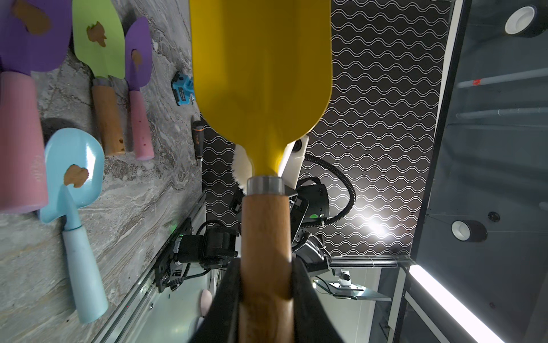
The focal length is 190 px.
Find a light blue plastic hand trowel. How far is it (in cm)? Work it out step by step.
Position in the image: (75, 153)
Opposite edges: (70, 128), (74, 299)
Size in pixels = sqrt((74 - 70)^2 + (299 - 128)^2) = 171 px
Real size ≈ 17.6 cm
Distance = focal length * real size / size in pixels = 190 * 17.6 / 171 = 19.6 cm
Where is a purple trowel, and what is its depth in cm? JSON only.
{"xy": [137, 36], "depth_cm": 30.7}
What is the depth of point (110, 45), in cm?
25.5
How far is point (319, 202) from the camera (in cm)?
32.8
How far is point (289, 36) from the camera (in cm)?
9.5
